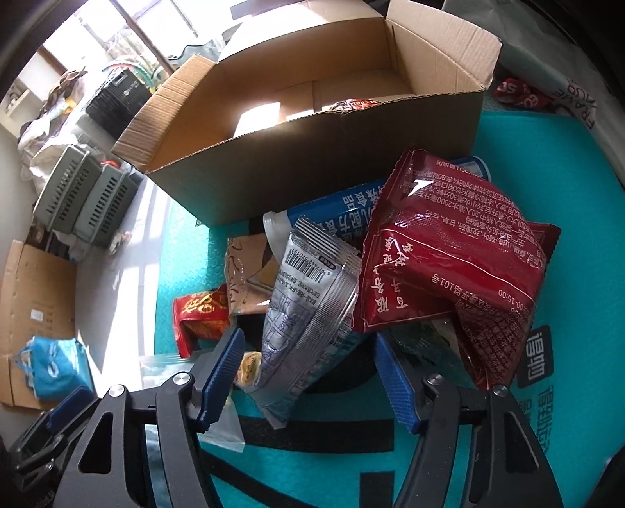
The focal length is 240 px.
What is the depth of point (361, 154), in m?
0.128
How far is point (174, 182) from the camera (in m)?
0.148
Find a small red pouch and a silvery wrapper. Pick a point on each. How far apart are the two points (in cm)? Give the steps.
Small red pouch: pixel (448, 245), depth: about 8.1 cm
Silvery wrapper: pixel (307, 332), depth: about 9.8 cm
Difference in the image plane: about 6.5 cm
Depth difference = 9.8 - 8.1 = 1.7 cm
Straight-line distance = sqrt(difference in the image plane^2 + depth difference^2) = sqrt(6.5^2 + 1.7^2) = 6.7 cm
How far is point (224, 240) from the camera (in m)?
0.204
